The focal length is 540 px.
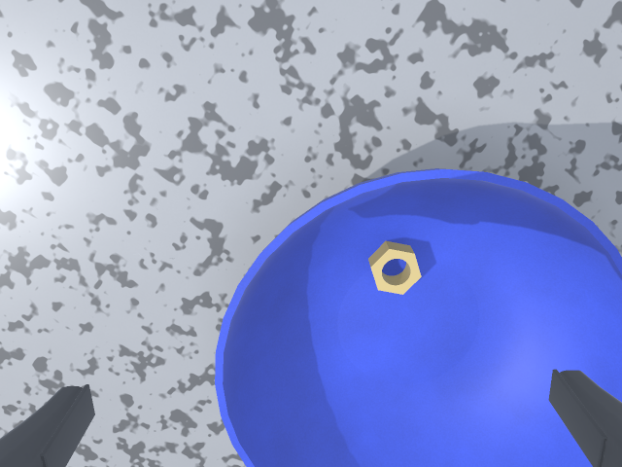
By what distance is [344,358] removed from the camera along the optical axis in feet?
0.842

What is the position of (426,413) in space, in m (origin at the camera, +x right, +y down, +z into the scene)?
(0.056, 0.087, 0.264)

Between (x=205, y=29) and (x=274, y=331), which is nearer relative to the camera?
(x=205, y=29)

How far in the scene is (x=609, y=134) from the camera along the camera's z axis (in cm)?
22.8

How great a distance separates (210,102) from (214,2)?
0.038m

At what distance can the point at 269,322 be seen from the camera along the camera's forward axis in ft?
0.768

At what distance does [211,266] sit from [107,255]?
46 mm

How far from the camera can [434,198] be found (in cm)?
21.7

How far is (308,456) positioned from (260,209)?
4.46 inches

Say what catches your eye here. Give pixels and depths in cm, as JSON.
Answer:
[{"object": "nut", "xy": [396, 280], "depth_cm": 23.7}, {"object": "bowl", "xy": [427, 345], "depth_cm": 25.5}]

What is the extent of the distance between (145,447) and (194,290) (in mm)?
92

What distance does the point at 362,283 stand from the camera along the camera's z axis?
0.802 ft

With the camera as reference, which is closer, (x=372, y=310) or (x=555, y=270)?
(x=555, y=270)

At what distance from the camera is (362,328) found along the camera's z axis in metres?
0.252

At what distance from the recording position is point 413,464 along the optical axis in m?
0.257

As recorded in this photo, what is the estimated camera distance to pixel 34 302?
250 mm

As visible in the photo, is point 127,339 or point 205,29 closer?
point 205,29

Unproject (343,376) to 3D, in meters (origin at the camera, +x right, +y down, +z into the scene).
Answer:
(0.015, 0.068, 0.259)
